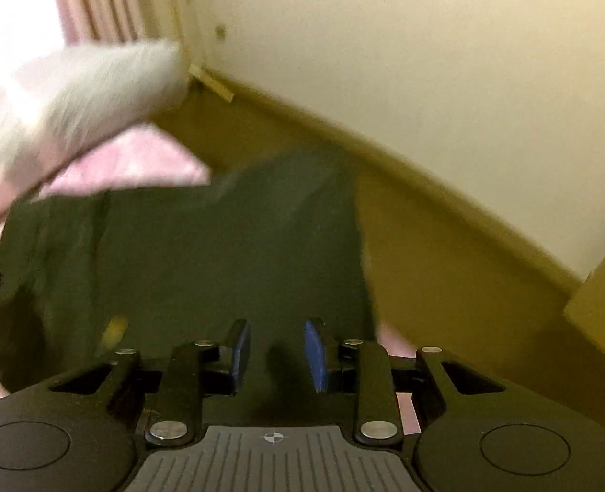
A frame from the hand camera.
Verify: pixel (509, 60) has smaller depth from the camera than pixel (365, 387). Answer yes or no. -> No
which is deeper pixel (490, 211) or pixel (377, 160)
Tell me briefly. -> Out of pixel (490, 211) and pixel (377, 160), the one further from the camera is pixel (377, 160).
What depth would a depth sensor at the camera report for pixel (345, 473)? Tell me briefly. -> In camera coordinates, pixel (345, 473) has a depth of 4.8 centimeters.
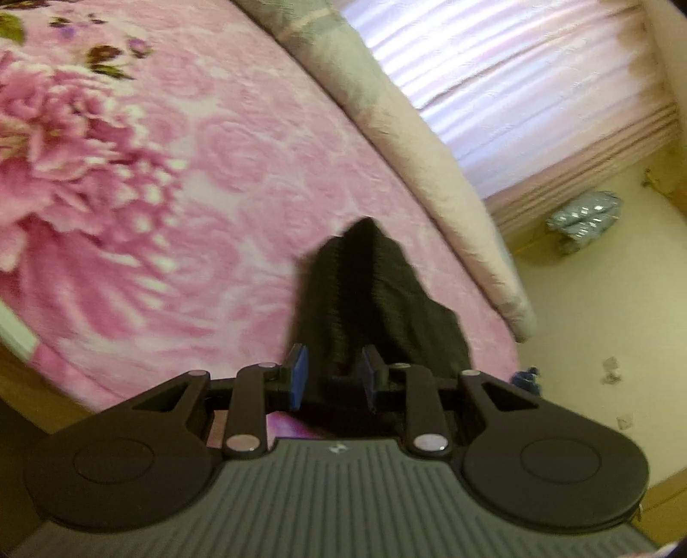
Verify: pixel (523, 448) has smaller depth from the camera than the pink bedspread at (180, 180). Answer yes or no. -> Yes
which is deeper pixel (308, 82) or pixel (432, 226)
Tell me briefly. -> Out of pixel (308, 82) and pixel (432, 226), the one further from the camera is pixel (432, 226).
What depth would a depth sensor at the camera report for pixel (579, 101)? Tell me briefly. -> In camera coordinates, pixel (579, 101) has a depth of 144.2 centimeters.
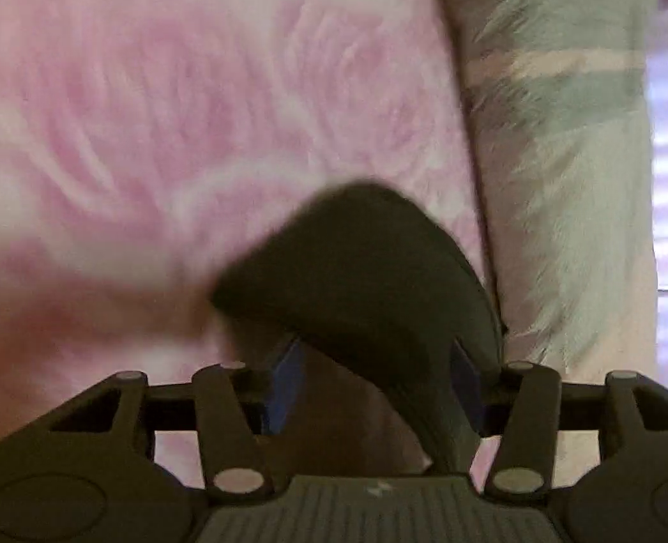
Verify: pixel (552, 295) has smaller depth from the camera than the pink blanket at (133, 46). Answer yes or no. -> No
which is deeper pixel (526, 237) or pixel (324, 147)
Tell me briefly. -> Out of pixel (526, 237) and pixel (324, 147), the one further from the camera is pixel (526, 237).
What depth would a depth sensor at the camera report for pixel (467, 151)? Tell me briefly. -> In camera coordinates, pixel (467, 151) has a depth of 38.3 centimeters.
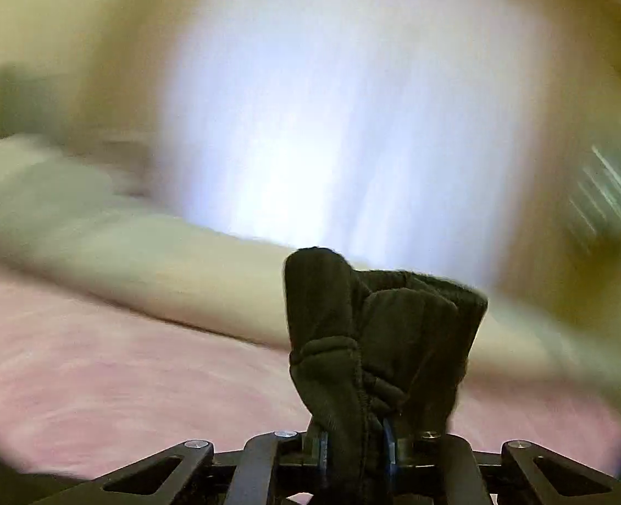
What depth would a depth sensor at the camera report for pixel (403, 209)? Tell me briefly. -> In camera coordinates, pixel (403, 209) has a depth of 189.9 centimeters.
